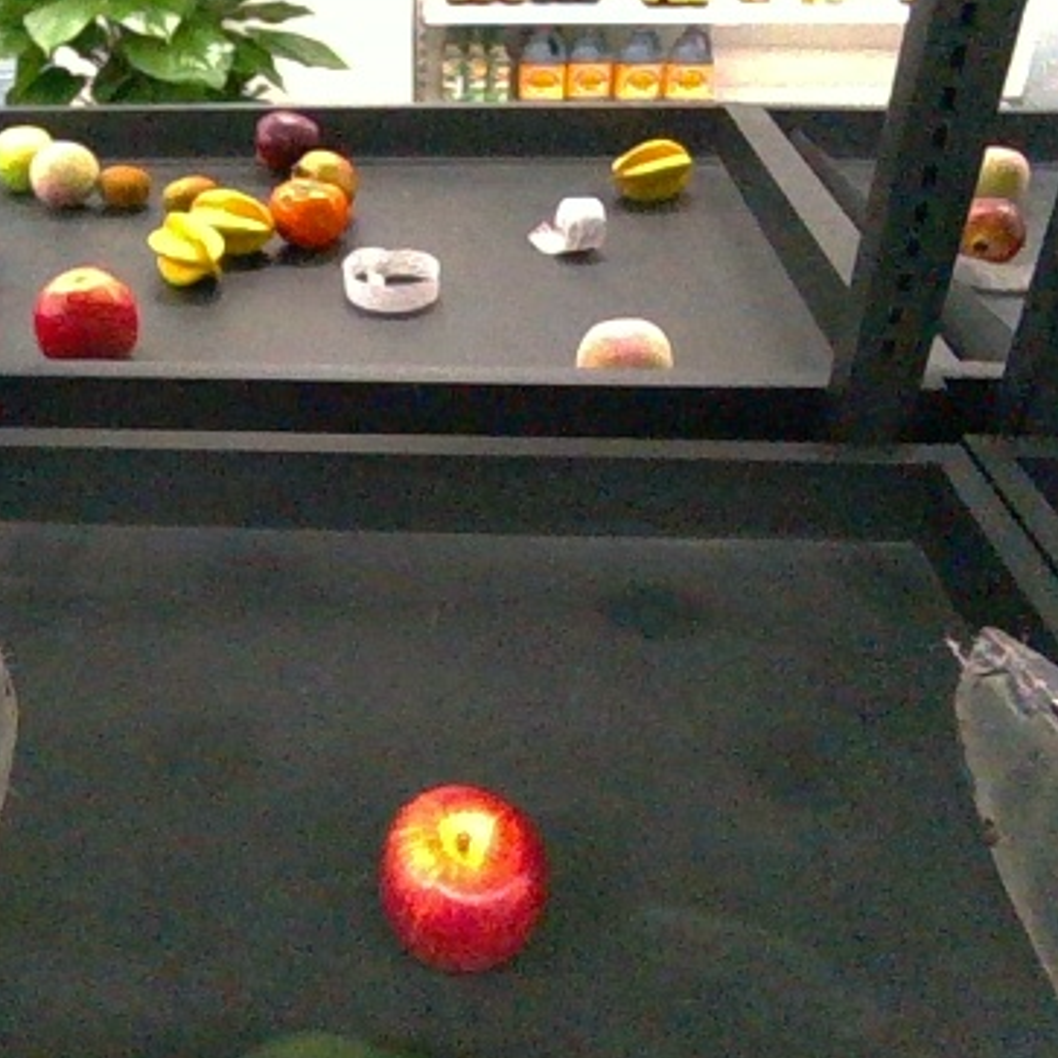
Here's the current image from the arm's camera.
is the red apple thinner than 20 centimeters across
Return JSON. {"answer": true}
